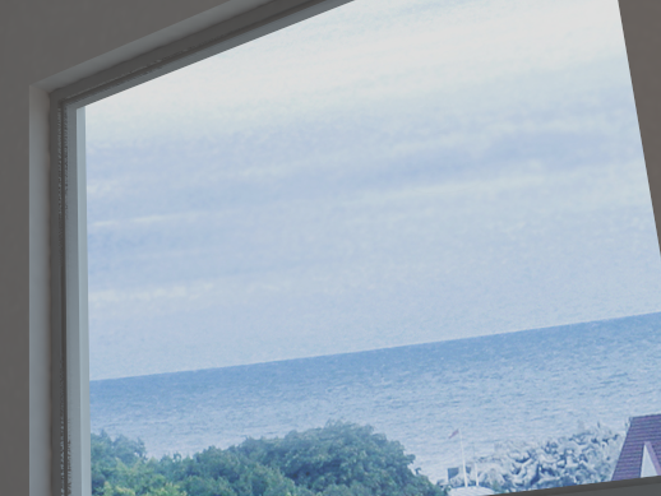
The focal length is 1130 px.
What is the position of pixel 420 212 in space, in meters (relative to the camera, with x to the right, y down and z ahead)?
(0.27, -0.11, 3.43)

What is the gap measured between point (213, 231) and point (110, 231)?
1.65 feet

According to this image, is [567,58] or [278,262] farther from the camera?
[278,262]

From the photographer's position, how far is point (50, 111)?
4.47 m

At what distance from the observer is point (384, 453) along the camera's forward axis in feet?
11.0

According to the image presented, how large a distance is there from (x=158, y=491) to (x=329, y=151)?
1280 millimetres

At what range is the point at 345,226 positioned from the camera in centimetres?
359

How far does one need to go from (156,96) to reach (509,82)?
145 centimetres

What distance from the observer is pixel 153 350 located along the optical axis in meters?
3.96

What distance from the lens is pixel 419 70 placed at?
11.6ft

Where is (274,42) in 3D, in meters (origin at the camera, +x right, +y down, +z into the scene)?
(-0.19, -0.71, 3.89)

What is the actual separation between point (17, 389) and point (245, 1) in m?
1.62

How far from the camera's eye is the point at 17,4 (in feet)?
14.9

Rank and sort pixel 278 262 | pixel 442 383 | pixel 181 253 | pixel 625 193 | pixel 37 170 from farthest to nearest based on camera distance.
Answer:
pixel 37 170 > pixel 181 253 > pixel 278 262 > pixel 442 383 > pixel 625 193

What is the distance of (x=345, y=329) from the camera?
11.5 ft

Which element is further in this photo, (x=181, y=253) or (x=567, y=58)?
(x=181, y=253)

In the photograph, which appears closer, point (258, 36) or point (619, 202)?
point (619, 202)

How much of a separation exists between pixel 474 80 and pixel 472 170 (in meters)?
0.28

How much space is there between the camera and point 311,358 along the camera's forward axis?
3569 mm

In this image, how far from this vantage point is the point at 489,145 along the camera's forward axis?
3.34 meters

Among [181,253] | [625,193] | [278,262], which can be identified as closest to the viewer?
[625,193]

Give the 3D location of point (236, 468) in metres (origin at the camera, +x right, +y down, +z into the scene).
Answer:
(-0.30, 0.71, 3.66)

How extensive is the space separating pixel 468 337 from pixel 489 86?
2.48 feet
